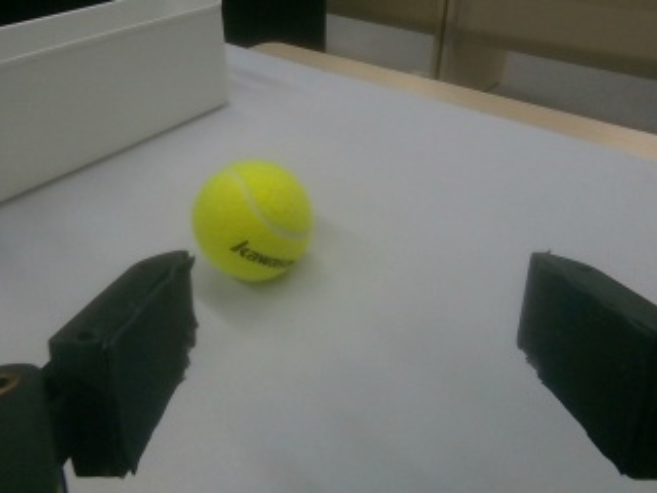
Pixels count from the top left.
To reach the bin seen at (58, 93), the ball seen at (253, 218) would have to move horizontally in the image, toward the left.
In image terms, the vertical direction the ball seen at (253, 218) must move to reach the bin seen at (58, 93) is up.
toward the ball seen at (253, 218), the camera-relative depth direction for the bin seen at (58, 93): closer
